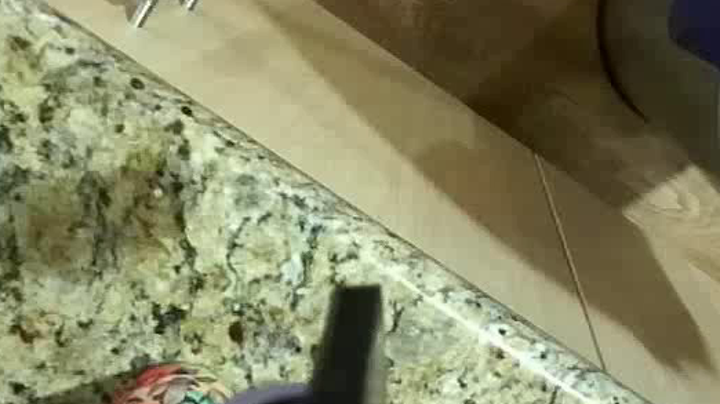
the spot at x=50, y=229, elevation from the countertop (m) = 0.000
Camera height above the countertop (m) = 0.455
